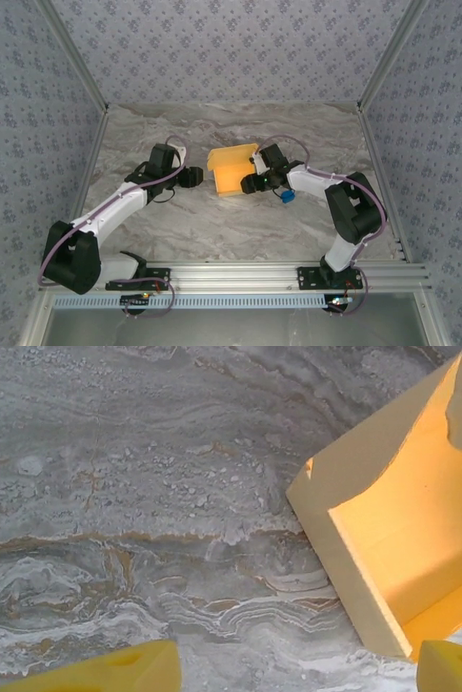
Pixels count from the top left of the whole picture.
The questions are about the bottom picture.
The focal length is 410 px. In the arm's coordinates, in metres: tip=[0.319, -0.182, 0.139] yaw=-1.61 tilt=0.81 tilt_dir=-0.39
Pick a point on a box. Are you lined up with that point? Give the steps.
Box: pixel (424, 529)
Spot straight below the gripper: (213, 649)
Error right in the image ≈ 0.129 m
Error up in the image ≈ 0.071 m
Image right, in the arm's axes = (cos(yaw), sin(yaw)) = (cos(-1.61), sin(-1.61)) = (-0.039, -0.999)
Image up, in the arm's axes = (-sin(yaw), cos(yaw)) = (0.999, -0.039)
Move = error right * image right + error up * image up = 0.129 * (-0.039, -0.999) + 0.071 * (0.999, -0.039) = (0.066, -0.132) m
Target = tip + move = (0.319, -0.182) + (0.066, -0.132) = (0.385, -0.314) m
Length of the move = sqrt(0.066^2 + (-0.132)^2) = 0.148 m
Lined up (within 0.02 m)? 0.148 >= 0.02, so no
